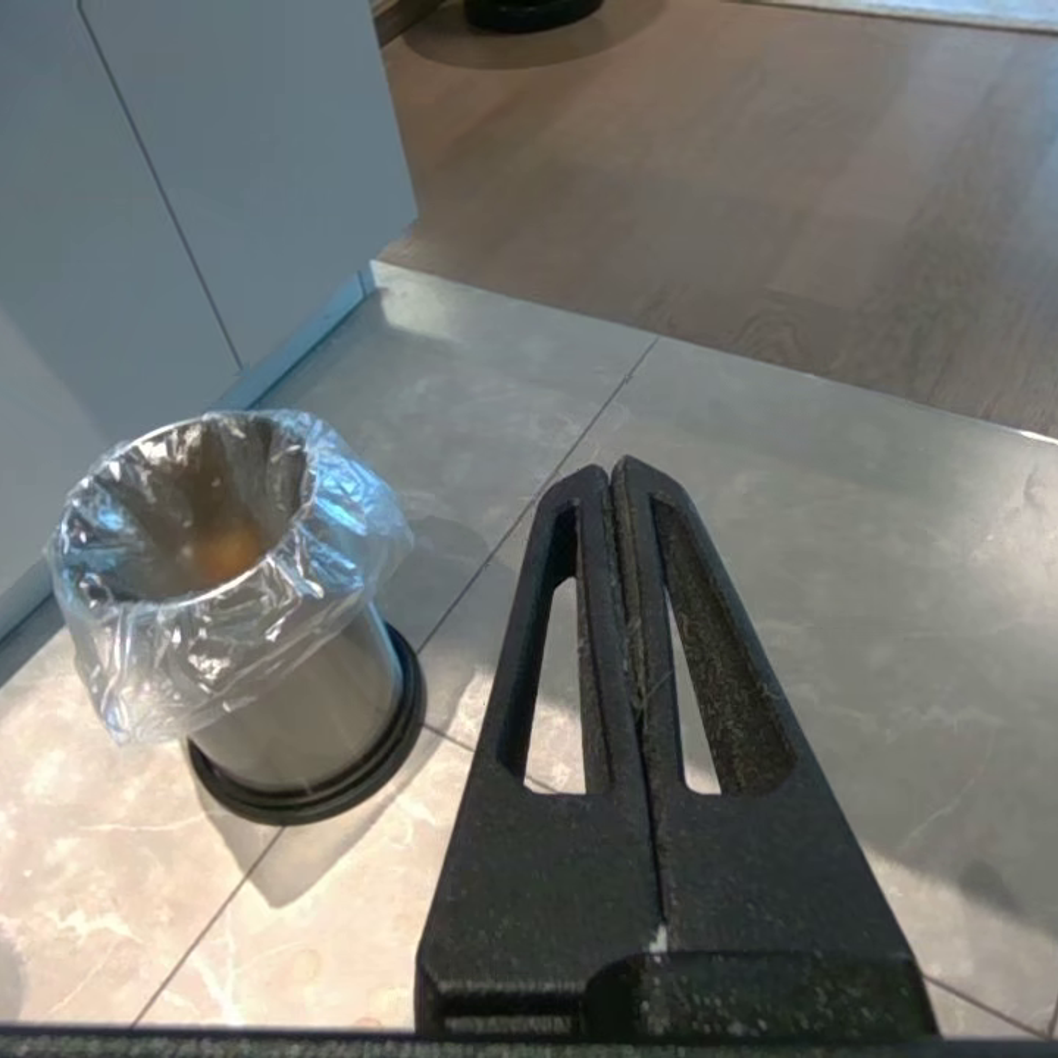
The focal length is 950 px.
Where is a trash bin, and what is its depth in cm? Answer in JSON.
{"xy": [228, 545], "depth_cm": 77.2}
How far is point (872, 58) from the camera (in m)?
1.552
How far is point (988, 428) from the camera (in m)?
1.003
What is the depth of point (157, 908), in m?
0.785
